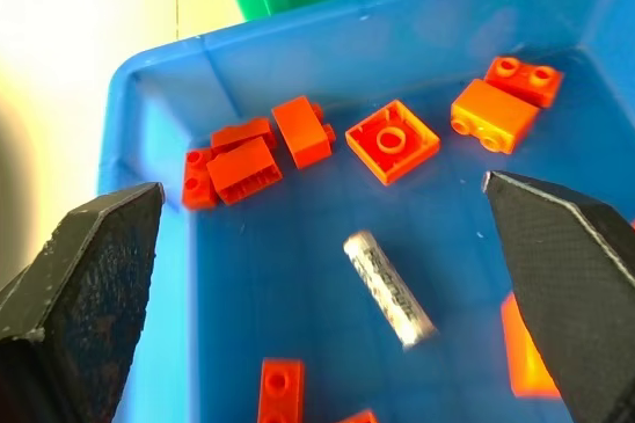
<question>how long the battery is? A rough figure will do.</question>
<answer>Best guess, 2in.</answer>
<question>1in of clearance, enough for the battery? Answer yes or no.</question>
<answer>Yes</answer>
